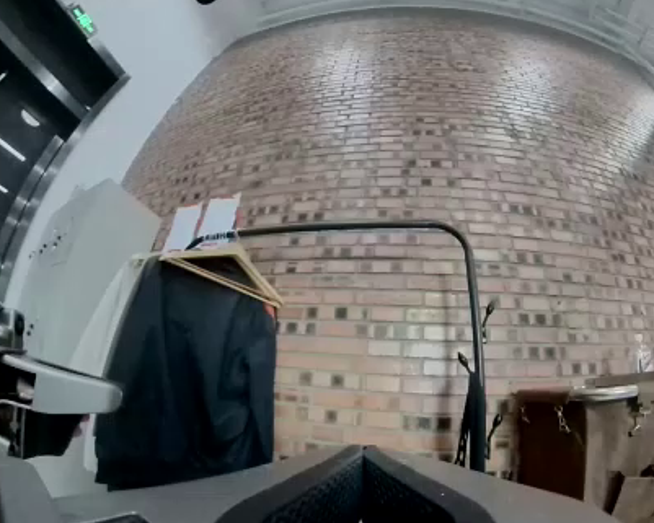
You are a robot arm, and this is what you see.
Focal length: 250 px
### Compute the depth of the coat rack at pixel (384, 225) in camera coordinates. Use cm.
It's 77.4 centimeters away.

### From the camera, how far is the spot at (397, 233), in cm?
About 99.3 centimeters from the camera.

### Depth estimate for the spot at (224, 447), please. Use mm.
597 millimeters or so.

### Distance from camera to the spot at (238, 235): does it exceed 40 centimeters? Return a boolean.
True

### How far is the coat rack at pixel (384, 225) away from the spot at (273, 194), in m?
Approximately 0.699 meters.

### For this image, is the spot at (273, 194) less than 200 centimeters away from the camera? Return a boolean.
True

